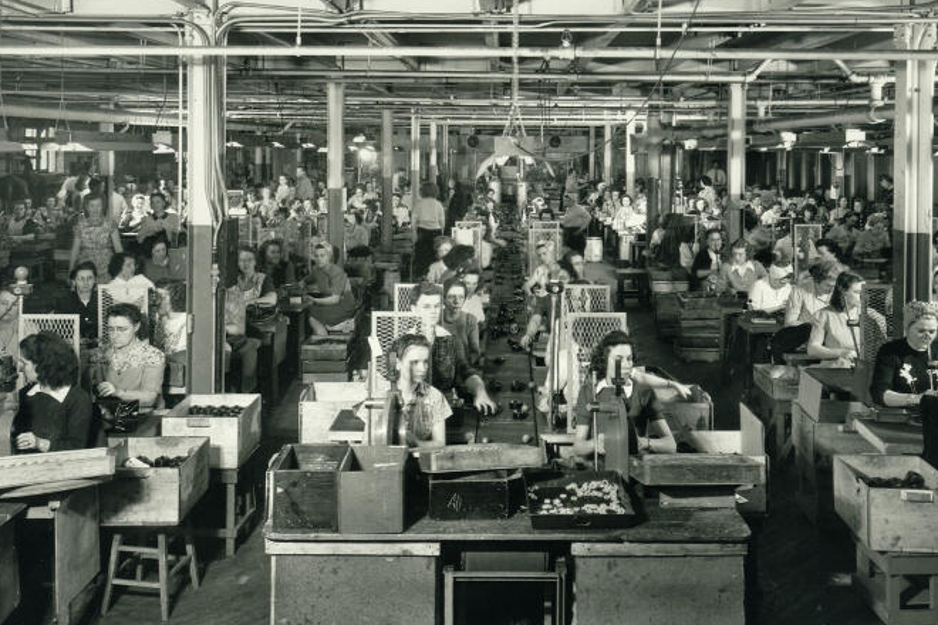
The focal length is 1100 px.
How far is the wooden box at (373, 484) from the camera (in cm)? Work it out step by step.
Endpoints: (372, 445), (372, 535)
Physical size ≈ 31.5 cm
Size in the image = 535 − 445 = 90 px
Depth = focal length × physical size / size in the image = 1100 × 31.5 / 90 = 385.0 cm
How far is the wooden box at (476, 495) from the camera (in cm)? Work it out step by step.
Endpoints: (427, 496), (526, 494)
Physical size ≈ 35.4 cm
Size in the image = √((526 − 427)² + (496 − 494)²) = 99 px
Depth = focal length × physical size / size in the image = 1100 × 35.4 / 99 = 393.3 cm
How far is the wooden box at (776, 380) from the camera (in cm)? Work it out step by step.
Endpoints: (753, 382), (798, 382)
Physical size ≈ 28.8 cm
Size in the image = 798 − 753 = 45 px
Depth = focal length × physical size / size in the image = 1100 × 28.8 / 45 = 704.0 cm
